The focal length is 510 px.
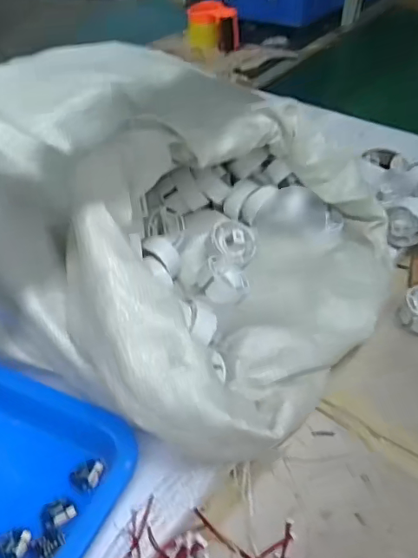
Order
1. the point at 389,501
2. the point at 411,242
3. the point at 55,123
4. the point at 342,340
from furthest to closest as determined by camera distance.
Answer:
the point at 411,242 > the point at 55,123 > the point at 342,340 > the point at 389,501

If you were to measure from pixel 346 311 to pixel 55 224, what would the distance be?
0.971ft

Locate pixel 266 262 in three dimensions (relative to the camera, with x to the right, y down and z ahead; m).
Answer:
(0.068, -0.018, 0.614)

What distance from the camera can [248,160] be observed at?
63.9 cm

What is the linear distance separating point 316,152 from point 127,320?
356 millimetres

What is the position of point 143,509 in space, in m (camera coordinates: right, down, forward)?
(-0.052, 0.185, 0.386)

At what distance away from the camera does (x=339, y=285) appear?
1.833 feet

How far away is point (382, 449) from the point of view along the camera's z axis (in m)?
0.463

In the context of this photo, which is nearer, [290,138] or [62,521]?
[62,521]

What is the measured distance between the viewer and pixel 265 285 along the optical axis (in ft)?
1.930

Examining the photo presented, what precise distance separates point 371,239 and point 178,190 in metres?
0.236

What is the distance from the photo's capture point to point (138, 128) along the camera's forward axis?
1.482 feet

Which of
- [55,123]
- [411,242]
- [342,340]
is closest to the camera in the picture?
[342,340]

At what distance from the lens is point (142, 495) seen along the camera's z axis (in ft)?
1.293

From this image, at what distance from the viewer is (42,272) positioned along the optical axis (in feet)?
1.387

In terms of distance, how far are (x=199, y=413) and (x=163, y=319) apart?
0.235 ft

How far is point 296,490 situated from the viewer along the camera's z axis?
1.419ft

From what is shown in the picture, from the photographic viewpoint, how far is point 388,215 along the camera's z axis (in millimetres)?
650

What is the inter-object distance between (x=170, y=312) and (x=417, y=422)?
1.073ft

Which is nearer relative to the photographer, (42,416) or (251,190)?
(42,416)

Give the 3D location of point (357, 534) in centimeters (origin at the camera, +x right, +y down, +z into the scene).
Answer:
(12.4, 21.2, 40.7)

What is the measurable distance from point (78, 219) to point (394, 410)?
38.4 centimetres
